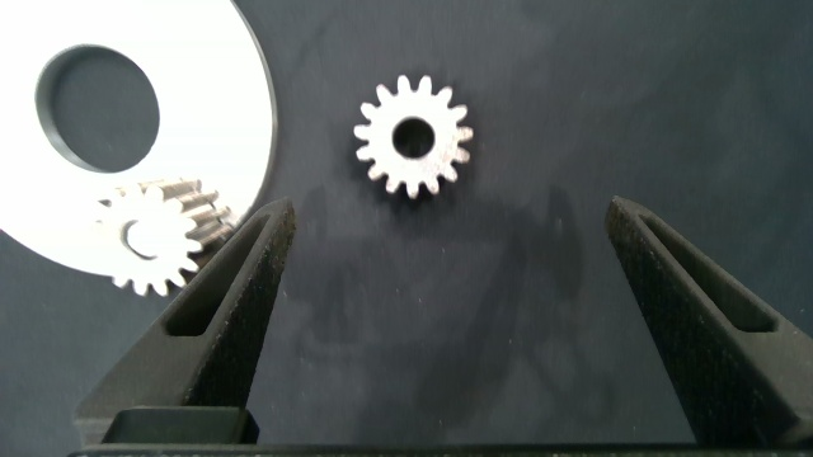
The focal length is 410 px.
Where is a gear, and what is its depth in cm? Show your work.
Location: (410, 105)
Edge pixels: (358, 137), (470, 137)
Apparent span = 470 - 358 = 112 px
Actual span ~ 4.2 cm
Distance from the camera = focal length * actual span / apparent span = 410 * 4.2 / 112 = 15.4 cm
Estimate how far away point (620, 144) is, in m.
0.170
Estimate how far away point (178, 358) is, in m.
0.072
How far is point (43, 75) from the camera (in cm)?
16.3
